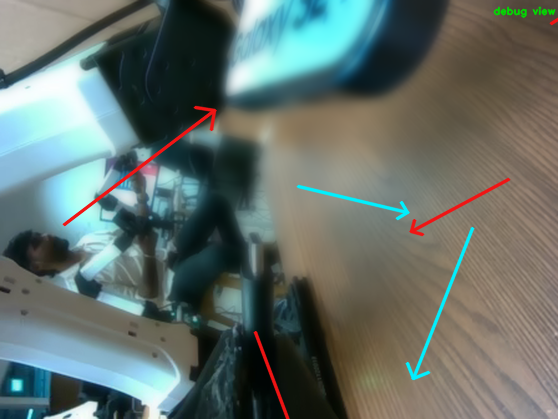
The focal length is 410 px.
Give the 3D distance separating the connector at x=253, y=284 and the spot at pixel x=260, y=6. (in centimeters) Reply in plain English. Straight-line distance, the connector at x=253, y=284 to the spot at pixel x=260, y=6: 5.8cm.
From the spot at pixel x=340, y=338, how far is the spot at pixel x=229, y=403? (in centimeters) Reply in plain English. The Euclidean distance from the spot at pixel x=340, y=338 to the spot at pixel x=229, y=403 measures 40.7cm.
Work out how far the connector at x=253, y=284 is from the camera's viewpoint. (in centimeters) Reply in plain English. Along the camera's viewing axis, the connector at x=253, y=284 is 8.3cm out.
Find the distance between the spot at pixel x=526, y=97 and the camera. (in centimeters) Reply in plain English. Relative to the camera, the spot at pixel x=526, y=97 sits at a depth of 27.2cm.
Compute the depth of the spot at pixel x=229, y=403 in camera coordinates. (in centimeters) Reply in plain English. From the lens, the spot at pixel x=229, y=403 is about 6.2cm away.
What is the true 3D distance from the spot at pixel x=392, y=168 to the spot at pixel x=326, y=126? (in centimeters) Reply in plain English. A straight line from the spot at pixel x=392, y=168 to the spot at pixel x=326, y=126 would be 19.8cm long.
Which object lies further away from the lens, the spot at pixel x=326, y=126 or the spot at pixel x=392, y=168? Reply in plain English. Out of the spot at pixel x=326, y=126 and the spot at pixel x=392, y=168, the one further from the camera is the spot at pixel x=326, y=126.
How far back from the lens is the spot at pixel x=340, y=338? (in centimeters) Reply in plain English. The range from the camera to the spot at pixel x=340, y=338 is 44.7cm.
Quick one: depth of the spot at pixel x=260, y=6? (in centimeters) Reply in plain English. The spot at pixel x=260, y=6 sits 8.3cm from the camera.
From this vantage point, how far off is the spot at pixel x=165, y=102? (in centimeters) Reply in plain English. Along the camera's viewing axis, the spot at pixel x=165, y=102 is 21.7cm out.
